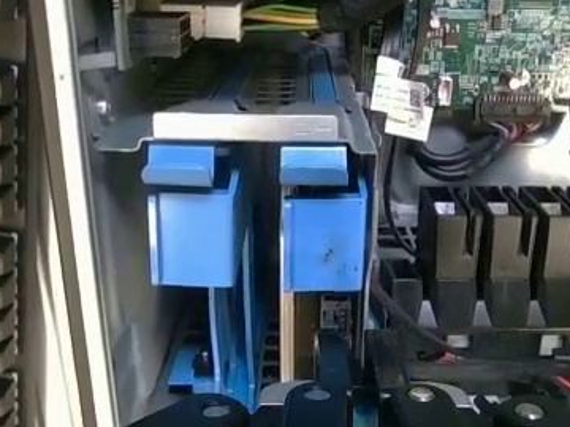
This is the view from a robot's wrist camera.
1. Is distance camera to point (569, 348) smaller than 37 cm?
Yes.
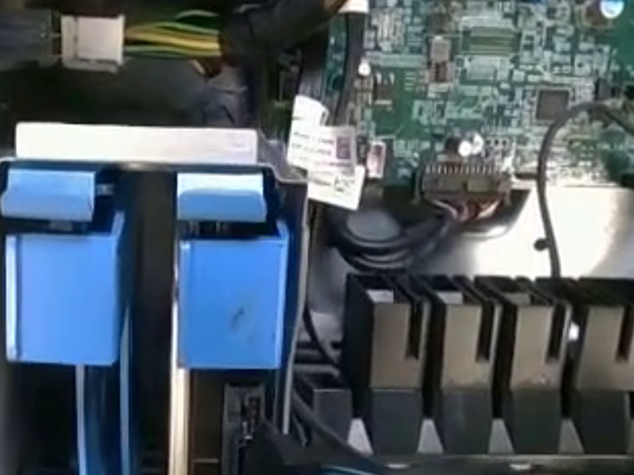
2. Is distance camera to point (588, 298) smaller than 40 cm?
Yes.
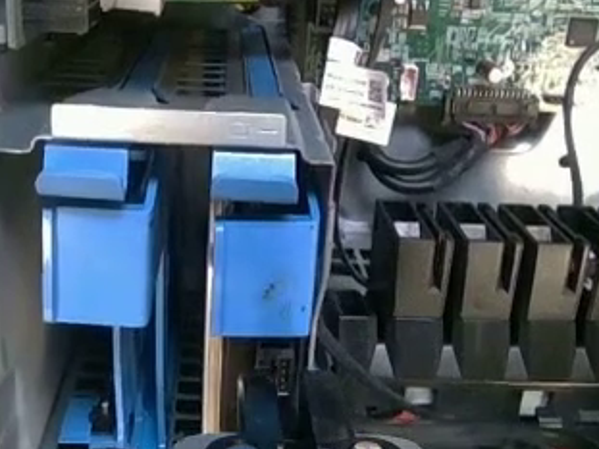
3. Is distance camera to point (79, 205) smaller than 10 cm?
No.
